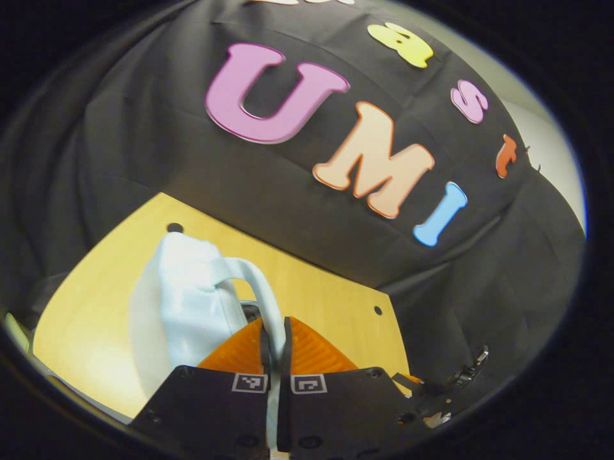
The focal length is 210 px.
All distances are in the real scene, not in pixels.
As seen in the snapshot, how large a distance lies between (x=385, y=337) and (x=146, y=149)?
1.12m

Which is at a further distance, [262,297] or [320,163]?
[320,163]

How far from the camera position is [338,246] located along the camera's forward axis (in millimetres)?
692

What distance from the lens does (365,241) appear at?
68.1 centimetres

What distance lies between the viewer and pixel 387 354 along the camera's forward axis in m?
0.57

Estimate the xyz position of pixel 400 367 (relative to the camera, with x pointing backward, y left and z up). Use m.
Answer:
(-0.537, -0.374, -0.570)

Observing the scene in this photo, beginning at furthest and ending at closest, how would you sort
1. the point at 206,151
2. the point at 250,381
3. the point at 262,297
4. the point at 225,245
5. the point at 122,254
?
1. the point at 225,245
2. the point at 206,151
3. the point at 122,254
4. the point at 262,297
5. the point at 250,381

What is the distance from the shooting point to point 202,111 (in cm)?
39.6

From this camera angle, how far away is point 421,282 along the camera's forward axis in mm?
889

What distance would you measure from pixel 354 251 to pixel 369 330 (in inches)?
13.26

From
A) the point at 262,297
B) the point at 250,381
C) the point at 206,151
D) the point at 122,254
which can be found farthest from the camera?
the point at 206,151

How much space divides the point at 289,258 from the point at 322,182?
1.081ft

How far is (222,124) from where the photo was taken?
0.42 meters

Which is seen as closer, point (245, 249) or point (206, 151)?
point (206, 151)

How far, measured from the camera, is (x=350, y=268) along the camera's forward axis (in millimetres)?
766

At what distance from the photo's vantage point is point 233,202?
58.2cm

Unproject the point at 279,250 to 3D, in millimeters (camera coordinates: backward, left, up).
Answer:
(-711, 97, -81)

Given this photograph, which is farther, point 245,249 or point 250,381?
point 245,249

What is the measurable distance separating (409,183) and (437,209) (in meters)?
0.18

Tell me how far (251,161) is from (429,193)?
561mm

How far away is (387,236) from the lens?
67.2cm

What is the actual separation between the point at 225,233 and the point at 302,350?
0.60 m

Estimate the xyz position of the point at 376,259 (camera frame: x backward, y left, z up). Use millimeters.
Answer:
(-741, -266, -126)
